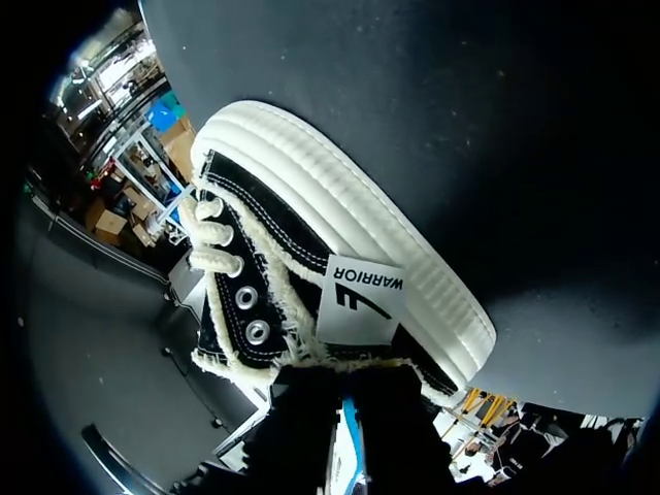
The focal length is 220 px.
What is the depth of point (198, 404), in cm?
210.3
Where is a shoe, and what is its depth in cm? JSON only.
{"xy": [283, 201], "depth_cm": 8.9}
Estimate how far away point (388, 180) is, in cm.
8.3
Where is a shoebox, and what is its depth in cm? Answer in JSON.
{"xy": [177, 139], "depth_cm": 50.5}
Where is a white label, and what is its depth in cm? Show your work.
Location: (363, 303)
Opposite edges: (322, 297), (402, 312)
Size in pixels = sqrt((402 - 322)^2 + (312 - 297)^2) = 81 px
Actual size: about 3.5 cm
Distance from the camera = focal length * actual size / size in pixels = 220 * 3.5 / 81 = 9.5 cm
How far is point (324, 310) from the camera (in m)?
0.088
